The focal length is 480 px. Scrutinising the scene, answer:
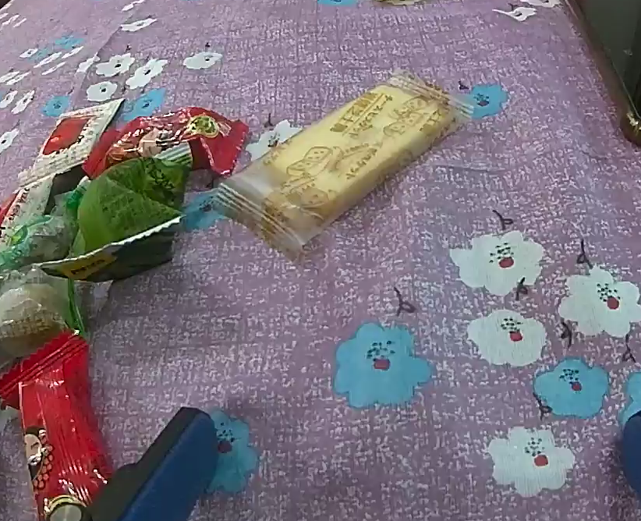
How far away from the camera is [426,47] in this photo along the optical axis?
0.215m

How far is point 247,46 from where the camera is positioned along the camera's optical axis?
24.4cm

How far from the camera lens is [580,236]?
0.435ft

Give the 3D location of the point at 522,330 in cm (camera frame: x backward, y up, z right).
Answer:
(-11.8, -1.9, 5.3)

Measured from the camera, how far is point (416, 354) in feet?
0.396

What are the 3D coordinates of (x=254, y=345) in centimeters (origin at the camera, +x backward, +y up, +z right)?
(-13.1, -2.3, -1.9)

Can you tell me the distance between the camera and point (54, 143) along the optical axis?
0.197 m

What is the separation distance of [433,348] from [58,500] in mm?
106

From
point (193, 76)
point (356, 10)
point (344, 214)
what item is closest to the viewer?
point (344, 214)

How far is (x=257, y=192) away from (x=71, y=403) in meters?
0.088

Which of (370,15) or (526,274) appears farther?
(370,15)

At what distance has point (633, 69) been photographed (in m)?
0.172

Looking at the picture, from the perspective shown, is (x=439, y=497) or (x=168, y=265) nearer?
(x=439, y=497)

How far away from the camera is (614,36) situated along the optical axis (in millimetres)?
190

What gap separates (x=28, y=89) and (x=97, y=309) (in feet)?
0.763

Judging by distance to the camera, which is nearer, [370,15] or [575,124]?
[575,124]

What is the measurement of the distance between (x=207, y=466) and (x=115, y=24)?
346 mm

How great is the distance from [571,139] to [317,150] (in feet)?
0.313

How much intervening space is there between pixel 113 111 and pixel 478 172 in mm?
183

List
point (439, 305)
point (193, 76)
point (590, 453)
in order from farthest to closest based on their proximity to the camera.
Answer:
point (193, 76) > point (439, 305) > point (590, 453)

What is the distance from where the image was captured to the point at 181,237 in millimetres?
163

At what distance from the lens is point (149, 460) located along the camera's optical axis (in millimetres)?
88

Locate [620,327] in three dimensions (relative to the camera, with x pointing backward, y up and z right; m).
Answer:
(-0.112, -0.019, 0.081)
